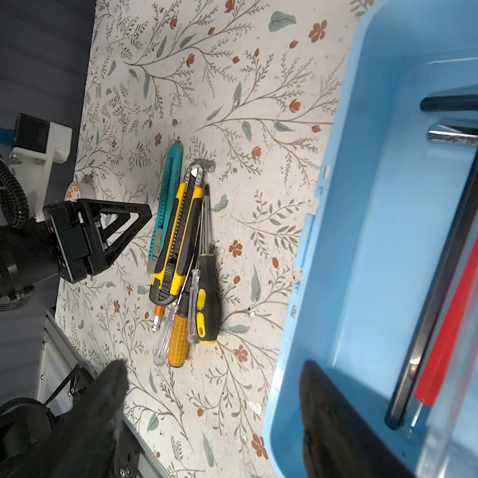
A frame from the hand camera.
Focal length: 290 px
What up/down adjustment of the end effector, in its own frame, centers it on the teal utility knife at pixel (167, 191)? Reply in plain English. The up/down offset of the teal utility knife at pixel (167, 191) from the tool axis, in the tool frame, is 2.4 inches down.
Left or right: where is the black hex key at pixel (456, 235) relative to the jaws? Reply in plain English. To reach the black hex key at pixel (456, 235), the hand has to go right.
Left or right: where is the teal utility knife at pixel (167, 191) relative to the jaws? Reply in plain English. To reach the teal utility knife at pixel (167, 191), the hand has to go left.
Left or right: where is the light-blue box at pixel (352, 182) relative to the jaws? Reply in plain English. To reach the light-blue box at pixel (352, 182), the hand has to go right.
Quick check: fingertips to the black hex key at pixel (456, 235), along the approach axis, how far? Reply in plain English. The gripper's remaining advance to be level with the black hex key at pixel (456, 235) is 3.3 inches.
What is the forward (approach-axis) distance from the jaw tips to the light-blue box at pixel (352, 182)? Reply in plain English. The approach depth from the fingertips to the light-blue box at pixel (352, 182) is about 4.4 inches.
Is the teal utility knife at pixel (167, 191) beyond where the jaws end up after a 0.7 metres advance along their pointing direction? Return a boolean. False
